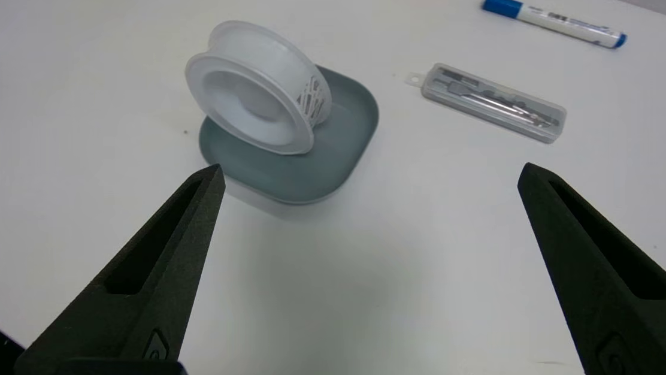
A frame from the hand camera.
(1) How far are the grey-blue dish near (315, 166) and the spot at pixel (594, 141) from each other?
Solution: 259 mm
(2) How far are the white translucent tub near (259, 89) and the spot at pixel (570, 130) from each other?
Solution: 289 mm
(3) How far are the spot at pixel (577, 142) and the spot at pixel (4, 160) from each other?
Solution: 509 mm
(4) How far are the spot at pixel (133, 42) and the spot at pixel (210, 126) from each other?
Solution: 159 mm
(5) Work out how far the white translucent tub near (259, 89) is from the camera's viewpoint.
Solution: 272 mm
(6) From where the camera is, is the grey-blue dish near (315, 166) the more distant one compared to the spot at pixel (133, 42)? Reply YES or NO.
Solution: NO
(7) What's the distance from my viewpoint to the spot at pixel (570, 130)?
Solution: 361 mm
